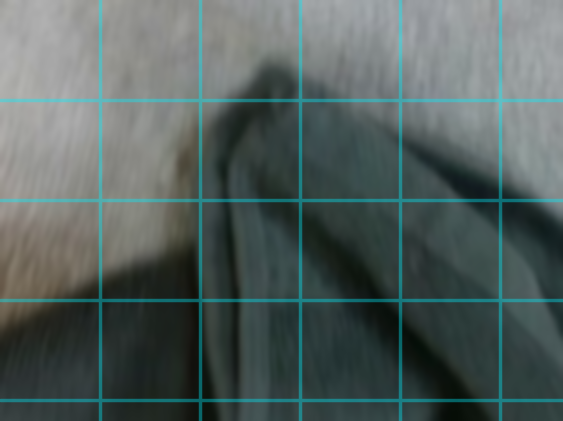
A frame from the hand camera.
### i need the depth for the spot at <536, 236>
0.308 meters

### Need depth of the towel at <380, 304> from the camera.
0.284 meters

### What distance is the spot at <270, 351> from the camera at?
0.267 meters

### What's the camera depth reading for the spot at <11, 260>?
0.256 meters

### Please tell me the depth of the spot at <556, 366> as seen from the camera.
0.283 meters

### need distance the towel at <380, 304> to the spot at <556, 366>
0.059 meters

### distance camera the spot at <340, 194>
0.274 meters

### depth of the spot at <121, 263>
0.270 meters

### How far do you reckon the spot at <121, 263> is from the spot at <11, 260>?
0.030 meters

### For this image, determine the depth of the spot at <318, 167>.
0.273 meters

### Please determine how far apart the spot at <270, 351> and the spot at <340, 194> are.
0.051 meters

